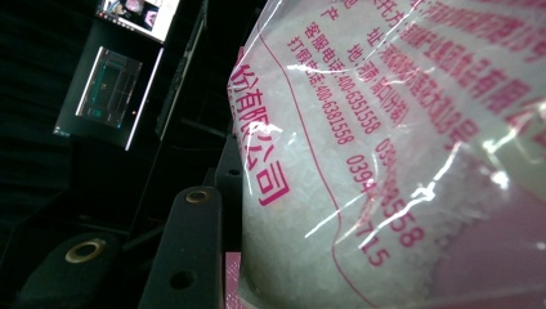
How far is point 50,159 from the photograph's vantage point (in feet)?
5.473

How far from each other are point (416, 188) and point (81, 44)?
81.60 inches

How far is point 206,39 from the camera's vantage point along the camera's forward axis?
1112mm

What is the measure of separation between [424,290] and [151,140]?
66.73 inches

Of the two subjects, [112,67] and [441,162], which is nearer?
[441,162]

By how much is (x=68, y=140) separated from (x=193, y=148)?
758mm

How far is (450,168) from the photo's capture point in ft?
0.180

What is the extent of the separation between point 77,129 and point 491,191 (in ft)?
5.764

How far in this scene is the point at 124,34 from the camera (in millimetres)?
1454

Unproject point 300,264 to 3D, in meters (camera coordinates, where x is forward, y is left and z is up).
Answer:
(0.065, -0.006, -0.026)

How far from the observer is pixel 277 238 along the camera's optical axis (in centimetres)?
7.0

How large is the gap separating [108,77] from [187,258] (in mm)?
1685

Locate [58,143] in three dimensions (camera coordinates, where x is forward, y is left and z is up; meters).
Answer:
(1.669, 1.290, 0.068)

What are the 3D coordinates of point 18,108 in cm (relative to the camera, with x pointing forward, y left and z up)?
(158.5, 145.3, 26.3)

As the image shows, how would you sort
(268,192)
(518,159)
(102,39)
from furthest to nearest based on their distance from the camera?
(102,39)
(268,192)
(518,159)

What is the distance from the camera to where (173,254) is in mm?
57

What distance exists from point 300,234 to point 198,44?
1211mm

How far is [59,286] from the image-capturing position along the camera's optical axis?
50mm

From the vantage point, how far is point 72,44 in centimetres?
162.7

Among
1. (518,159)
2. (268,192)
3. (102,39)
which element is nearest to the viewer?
(518,159)

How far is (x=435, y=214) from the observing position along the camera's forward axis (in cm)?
5.4

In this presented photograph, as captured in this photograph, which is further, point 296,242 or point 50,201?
point 50,201
